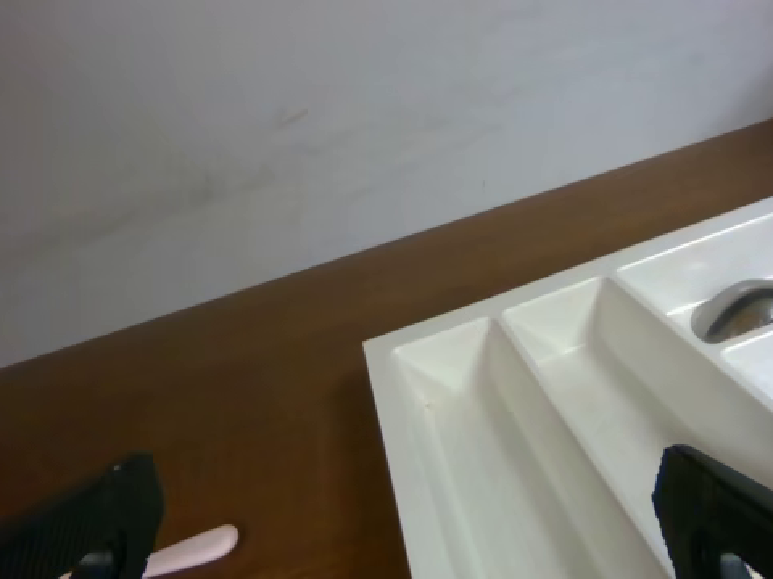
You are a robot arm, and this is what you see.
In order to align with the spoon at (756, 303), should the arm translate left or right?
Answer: Right.
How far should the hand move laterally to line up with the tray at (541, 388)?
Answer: Right by 74 millimeters.
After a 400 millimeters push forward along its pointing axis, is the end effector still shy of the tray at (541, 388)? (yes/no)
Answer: No.
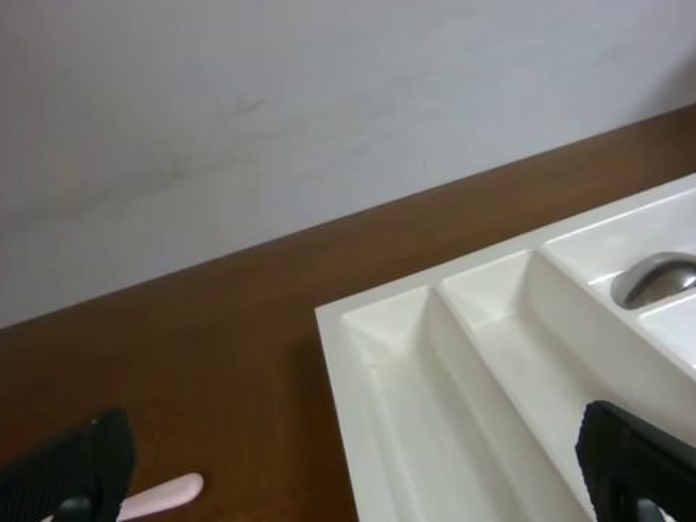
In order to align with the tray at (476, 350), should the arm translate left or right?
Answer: Right.
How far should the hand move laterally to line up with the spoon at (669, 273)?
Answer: Right by 228 millimeters.
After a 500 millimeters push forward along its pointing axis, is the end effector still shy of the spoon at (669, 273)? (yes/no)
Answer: No.
